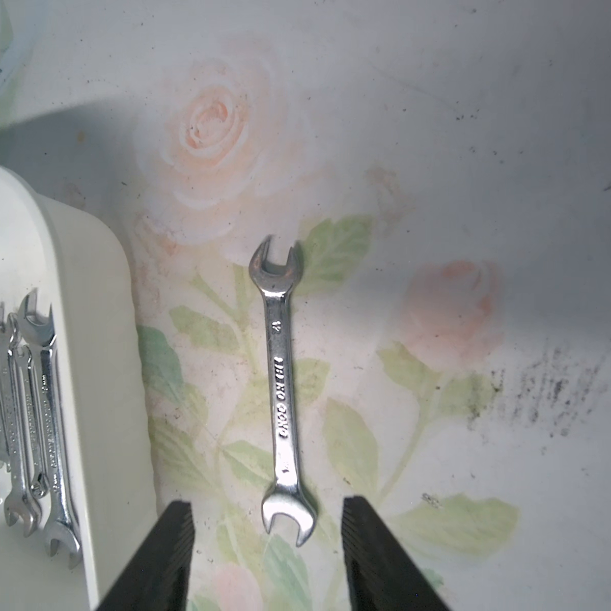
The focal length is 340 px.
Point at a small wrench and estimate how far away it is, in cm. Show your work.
Position in the image: (24, 355)
Edge pixels: (24, 344), (40, 497)
Size in the image = sqrt((40 - 24)^2 + (497 - 344)^2) = 154 px
True size ≈ 10.4 cm
Depth = focal length * true size / size in the image = 340 * 10.4 / 154 = 23.0 cm
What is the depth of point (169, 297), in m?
0.205
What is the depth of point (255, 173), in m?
0.183
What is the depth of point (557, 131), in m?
0.142
